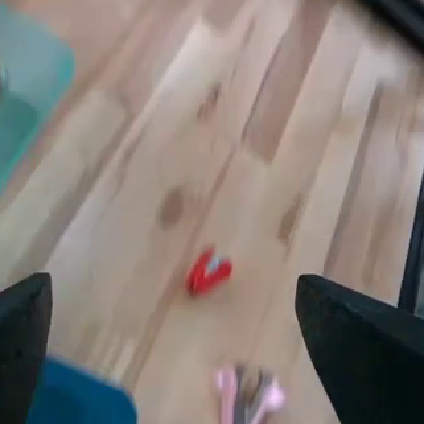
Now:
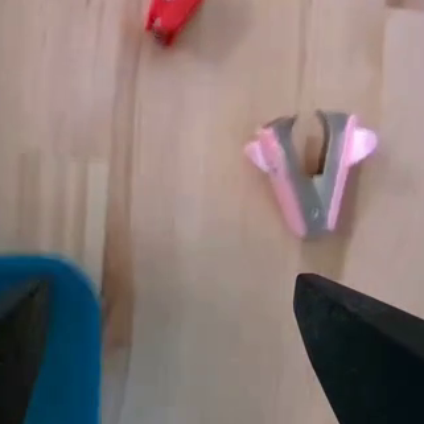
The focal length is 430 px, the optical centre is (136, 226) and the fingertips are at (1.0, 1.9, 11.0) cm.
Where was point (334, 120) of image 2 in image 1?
[265, 377]
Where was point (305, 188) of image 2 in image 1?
[239, 411]
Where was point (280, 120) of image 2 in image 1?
[239, 365]
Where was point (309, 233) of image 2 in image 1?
out of view
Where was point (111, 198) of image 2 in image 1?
[130, 367]
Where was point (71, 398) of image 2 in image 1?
out of view
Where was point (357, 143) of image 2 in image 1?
[274, 397]
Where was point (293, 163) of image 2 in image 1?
[237, 392]
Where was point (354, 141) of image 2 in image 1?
[272, 395]
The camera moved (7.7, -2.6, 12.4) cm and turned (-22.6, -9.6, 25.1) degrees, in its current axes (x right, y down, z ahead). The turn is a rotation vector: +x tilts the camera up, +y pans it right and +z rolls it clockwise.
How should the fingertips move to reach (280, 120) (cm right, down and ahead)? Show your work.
Same point in image 1: (239, 365)
Lens distortion: small
Without the rotation = (239, 365) rotated by (22.6, 9.6, -25.1) degrees = (329, 124)
Shift in x = 329 - 280 = 49 px
Pixels from centre = 329 - 136 = 193 px
Depth = (focal length * move right - pixels from centre * move ahead) / shift = (430 * 7.7 - 193 * 12.4) / 49 = (3311 - 2393.2) / 49 = 917.8 / 49 = 18.7 cm
Right of the camera = (x - centre x) * depth / focal length = (280 - 136) * 18.7 / 430 = 6.3 cm
Down from the camera = (y - centre y) * depth / focal length = (120 - 226) * 18.7 / 430 = -4.6 cm
From the fingertips = (right, down, depth) - fingertips = (6.3, -4.6, 18.7) - (1.0, 1.9, 11.0) = (5.3, -6.5, 7.7) cm
Between the fingers? no
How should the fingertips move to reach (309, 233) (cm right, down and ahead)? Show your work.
Same point in image 1: out of view, so can't triangulate
Depth by eye ≈ 20.2 cm
Right of the camera = (x - centre x) * depth / focal length = (309 - 136) * 20.2 / 430 = 8.1 cm
Down from the camera = (y - centre y) * depth / focal length = (233 - 226) * 20.2 / 430 = 0.3 cm
From the fingertips = (right, down, depth) - fingertips = (8.1, 0.3, 20.2) - (1.0, 1.9, 11.0) = (7.1, -1.6, 9.2) cm
Between the fingers? no
